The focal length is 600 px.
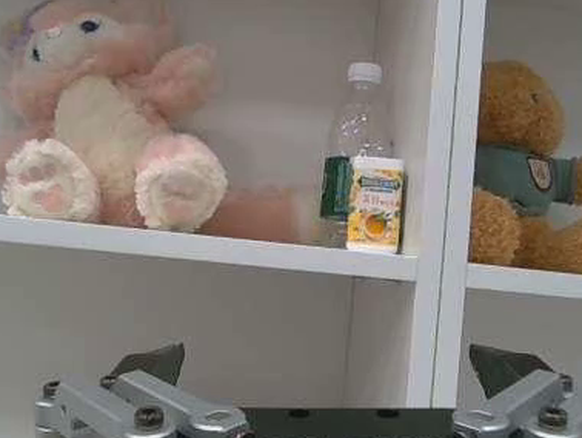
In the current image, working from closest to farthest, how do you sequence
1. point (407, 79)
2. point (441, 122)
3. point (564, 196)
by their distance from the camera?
point (441, 122) → point (407, 79) → point (564, 196)

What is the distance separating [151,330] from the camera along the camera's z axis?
2.135ft

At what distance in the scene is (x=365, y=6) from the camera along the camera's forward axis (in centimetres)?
69.8

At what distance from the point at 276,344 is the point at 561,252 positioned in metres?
0.308

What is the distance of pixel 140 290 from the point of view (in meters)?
0.653

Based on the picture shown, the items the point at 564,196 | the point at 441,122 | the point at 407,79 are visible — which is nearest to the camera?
the point at 441,122

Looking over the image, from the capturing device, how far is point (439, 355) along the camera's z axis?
438 mm

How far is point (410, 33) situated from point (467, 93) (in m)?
0.111

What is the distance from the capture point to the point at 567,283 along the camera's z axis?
449 mm

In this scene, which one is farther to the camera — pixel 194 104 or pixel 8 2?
pixel 8 2

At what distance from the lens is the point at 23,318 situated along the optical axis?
0.640m

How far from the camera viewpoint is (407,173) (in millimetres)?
495

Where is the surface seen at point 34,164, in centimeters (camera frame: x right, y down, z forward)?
(-19.8, -4.2, 46.7)

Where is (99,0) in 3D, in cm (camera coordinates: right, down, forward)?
(-21.3, -24.3, 66.9)

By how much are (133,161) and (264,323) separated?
0.778 feet

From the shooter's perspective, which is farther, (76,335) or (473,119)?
(76,335)

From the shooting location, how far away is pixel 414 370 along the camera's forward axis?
436mm

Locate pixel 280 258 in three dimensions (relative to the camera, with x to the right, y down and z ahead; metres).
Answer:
(-0.007, 0.028, 0.431)

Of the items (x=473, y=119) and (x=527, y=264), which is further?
(x=527, y=264)

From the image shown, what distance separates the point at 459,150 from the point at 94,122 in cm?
32.3

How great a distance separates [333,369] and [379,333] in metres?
0.147

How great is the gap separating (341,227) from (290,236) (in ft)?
0.276

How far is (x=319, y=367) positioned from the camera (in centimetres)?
66.4
